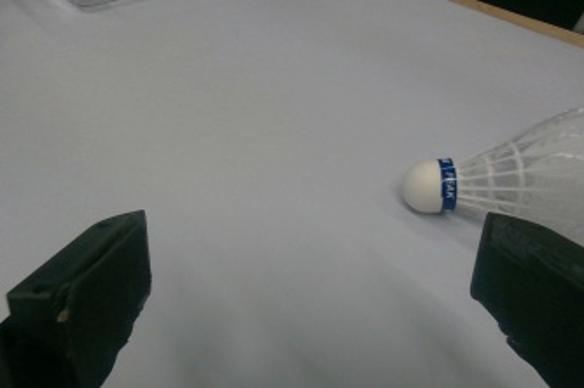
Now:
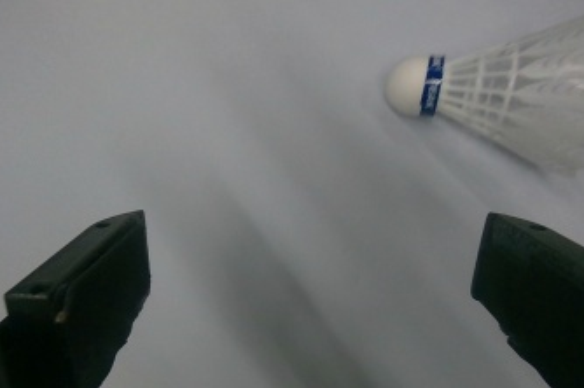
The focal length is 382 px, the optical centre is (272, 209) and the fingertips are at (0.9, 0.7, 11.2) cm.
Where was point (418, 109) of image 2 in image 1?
[439, 202]
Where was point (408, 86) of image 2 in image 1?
[424, 185]
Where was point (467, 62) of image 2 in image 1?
[473, 161]
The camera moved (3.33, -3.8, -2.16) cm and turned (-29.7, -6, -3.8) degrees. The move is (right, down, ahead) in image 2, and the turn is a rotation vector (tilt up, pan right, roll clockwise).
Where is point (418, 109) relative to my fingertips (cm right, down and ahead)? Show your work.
Same point in image 1: (439, 202)
Lens distortion: small
Without the rotation = (439, 202) rotated by (29.7, 6, 3.8) degrees = (529, -9)
Shift in y = -9 - 109 = -118 px
Pixels from centre = -9 - 209 = -218 px
Depth = (focal length × move down - pixels from centre × move ahead) / shift = (382 × (-3.8) - (-218) × (-2.16)) / (-118) = (-1451.6 - 470.88) / (-118) = -1922.48 / (-118) = 16.3 cm
Right of the camera = (x - centre x) × depth / focal length = (418 - 272) × 16.3 / 382 = 6.2 cm
Down from the camera = (y - centre y) × depth / focal length = (109 - 209) × 16.3 / 382 = -4.3 cm
Offset = (right, down, depth) - fingertips = (6.2, -4.3, 16.3) - (0.9, 0.7, 11.2) = (5.3, -5.0, 5.1) cm
Between the fingers? no
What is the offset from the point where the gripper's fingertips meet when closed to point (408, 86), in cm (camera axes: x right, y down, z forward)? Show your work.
Same point in image 1: (424, 185)
Lens distortion: small
Without the rotation = (424, 185) rotated by (29.7, 6, 3.8) degrees = (518, -35)
Shift in y = -35 - 86 = -121 px
Pixels from centre = -35 - 209 = -244 px
Depth = (focal length × move down - pixels from centre × move ahead) / shift = (382 × (-3.8) - (-244) × (-2.16)) / (-121) = (-1451.6 - 527.04) / (-121) = -1978.64 / (-121) = 16.4 cm
Right of the camera = (x - centre x) × depth / focal length = (408 - 272) × 16.4 / 382 = 5.8 cm
Down from the camera = (y - centre y) × depth / focal length = (86 - 209) × 16.4 / 382 = -5.3 cm
Offset = (right, down, depth) - fingertips = (5.8, -5.3, 16.4) - (0.9, 0.7, 11.2) = (4.9, -6.0, 5.2) cm
Between the fingers? no
